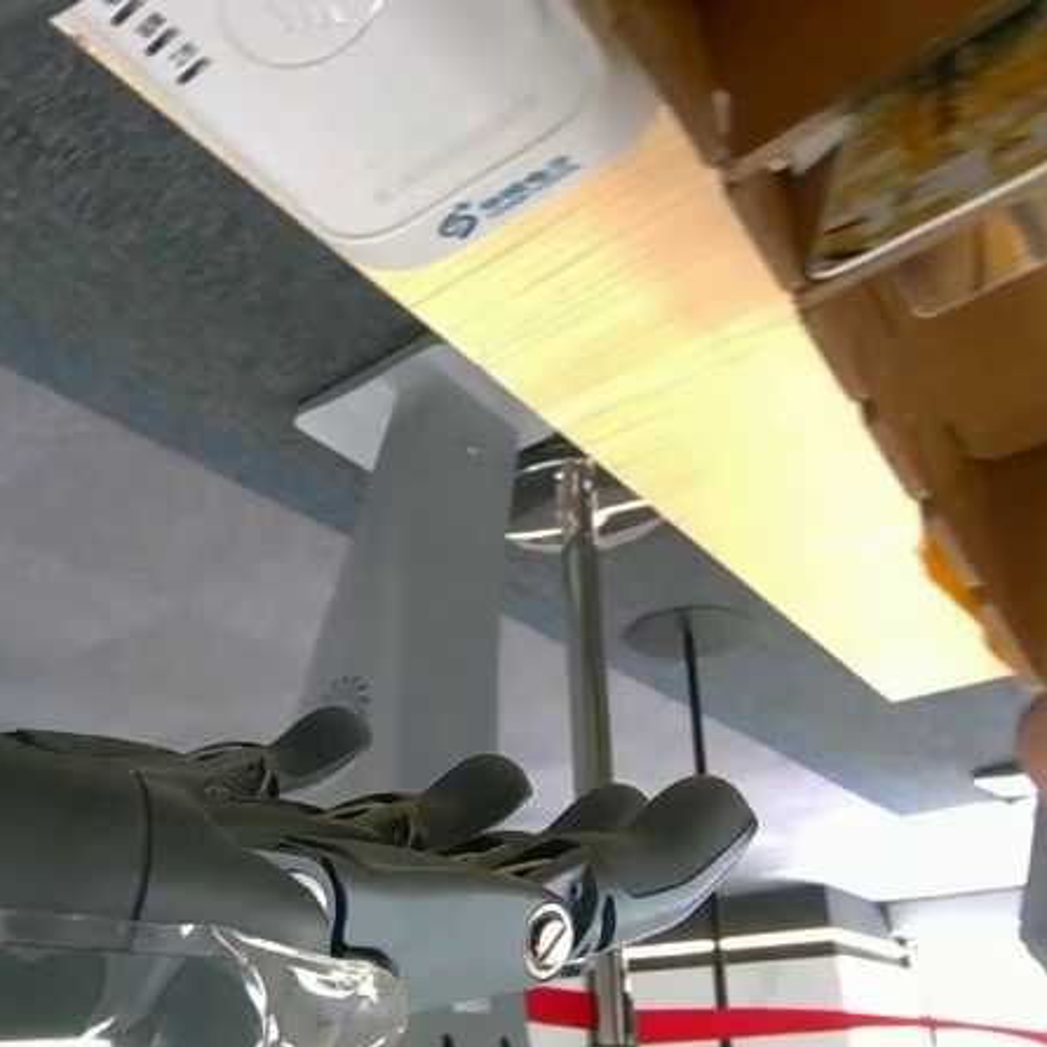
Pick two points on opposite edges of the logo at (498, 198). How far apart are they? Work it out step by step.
Actual size ≈ 3.7 cm
Endpoints: (439, 235), (569, 156)
Size in the image = √((569 − 439)² + (235 − 156)²) = 152 px
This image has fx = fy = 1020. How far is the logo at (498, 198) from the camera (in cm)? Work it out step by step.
Distance from the camera = focal length × actual size ÷ size in the image = 1020 × 3.7 ÷ 152 = 24.8 cm
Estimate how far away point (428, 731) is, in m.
1.313
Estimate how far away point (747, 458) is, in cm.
38.0
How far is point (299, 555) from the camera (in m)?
2.142
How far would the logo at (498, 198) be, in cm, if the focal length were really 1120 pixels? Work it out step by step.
Distance from the camera = focal length × actual size ÷ size in the image = 1120 × 3.7 ÷ 152 = 27.3 cm
